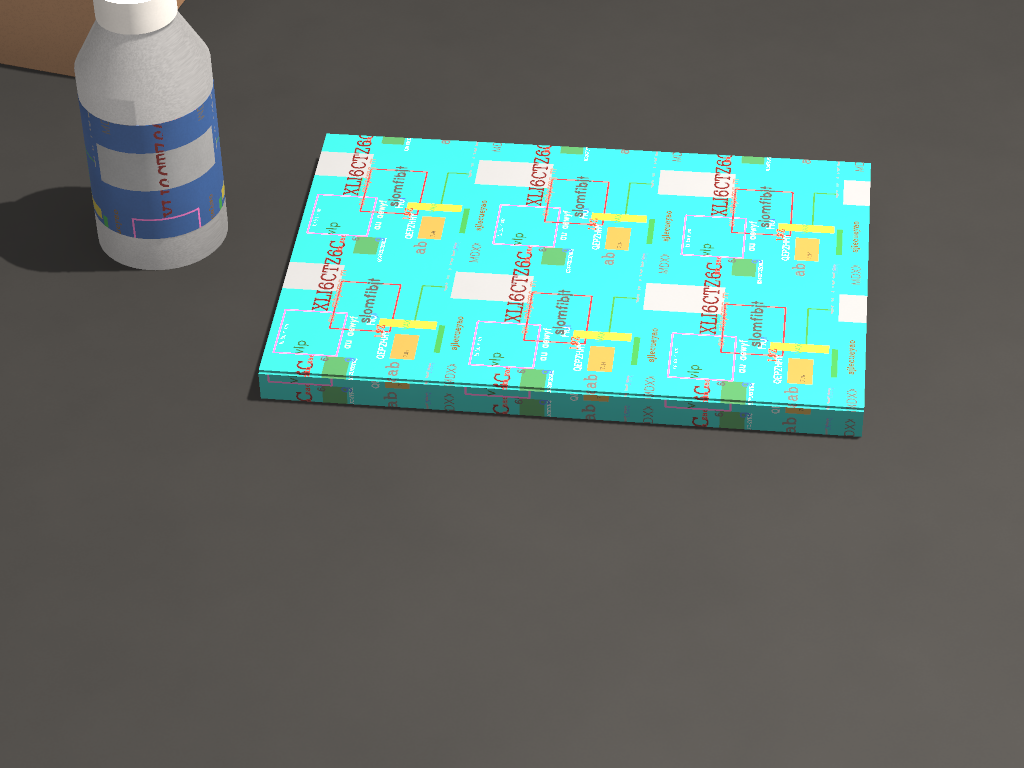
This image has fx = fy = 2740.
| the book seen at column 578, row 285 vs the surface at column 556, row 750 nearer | The surface at column 556, row 750 |
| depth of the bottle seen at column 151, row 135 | 1.008 metres |
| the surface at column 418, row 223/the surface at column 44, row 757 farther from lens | The surface at column 418, row 223 |
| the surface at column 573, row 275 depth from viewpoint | 1.022 metres |
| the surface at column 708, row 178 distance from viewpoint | 1.067 metres |
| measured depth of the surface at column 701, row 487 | 0.951 metres |
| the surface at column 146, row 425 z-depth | 0.980 metres |
